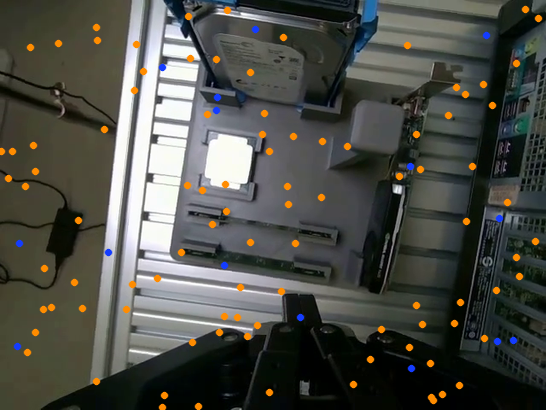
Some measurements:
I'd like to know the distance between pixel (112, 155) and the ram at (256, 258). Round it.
1.05 m.
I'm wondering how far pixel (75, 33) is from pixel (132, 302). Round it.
1.25 m.
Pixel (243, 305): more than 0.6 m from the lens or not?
No.
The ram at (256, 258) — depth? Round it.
0.34 m.
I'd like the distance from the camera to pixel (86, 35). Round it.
1.19 m.
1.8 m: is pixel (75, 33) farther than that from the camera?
No.
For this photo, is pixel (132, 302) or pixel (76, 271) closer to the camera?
Pixel (132, 302).
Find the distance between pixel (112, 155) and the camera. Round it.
1.19 m.
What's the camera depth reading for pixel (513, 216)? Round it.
0.31 m.
